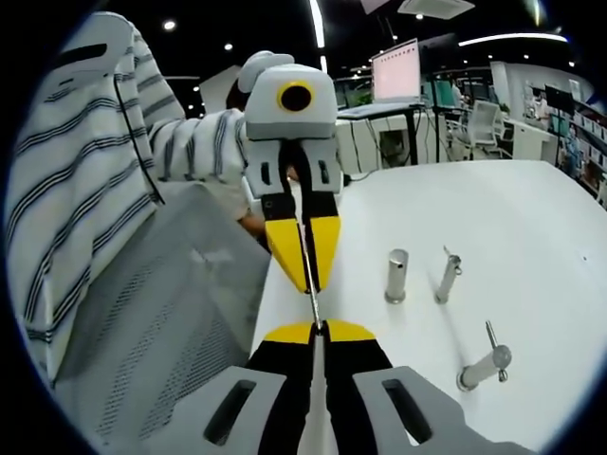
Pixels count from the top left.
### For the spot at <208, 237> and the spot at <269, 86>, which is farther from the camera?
The spot at <208, 237>

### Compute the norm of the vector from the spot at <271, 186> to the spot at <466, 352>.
Approximately 23.2 centimeters

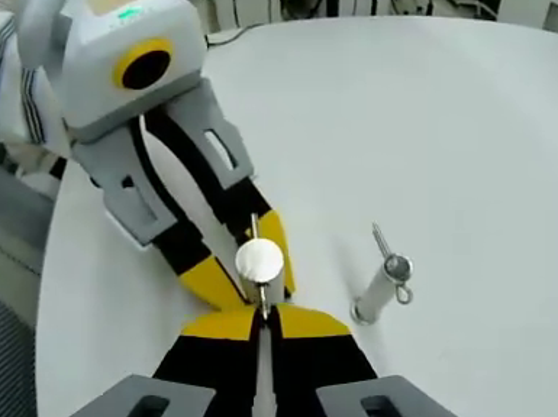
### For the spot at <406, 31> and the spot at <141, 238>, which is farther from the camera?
The spot at <406, 31>

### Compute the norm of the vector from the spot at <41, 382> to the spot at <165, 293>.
Approximately 11.7 centimeters

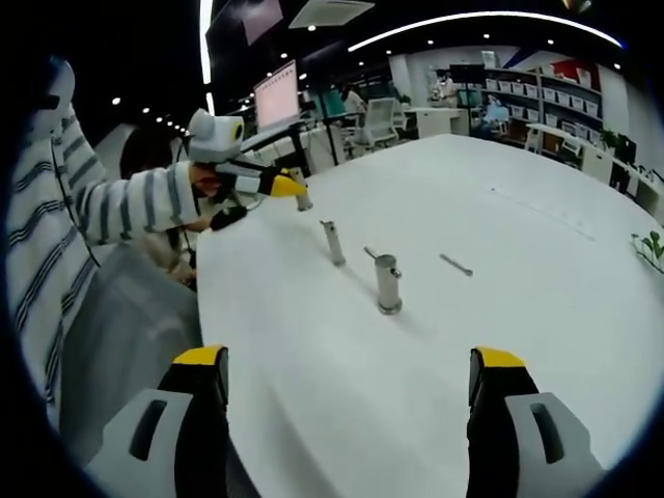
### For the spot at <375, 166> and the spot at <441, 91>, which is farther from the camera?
The spot at <441, 91>

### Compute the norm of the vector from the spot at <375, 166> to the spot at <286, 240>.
Approximately 38.4 centimeters

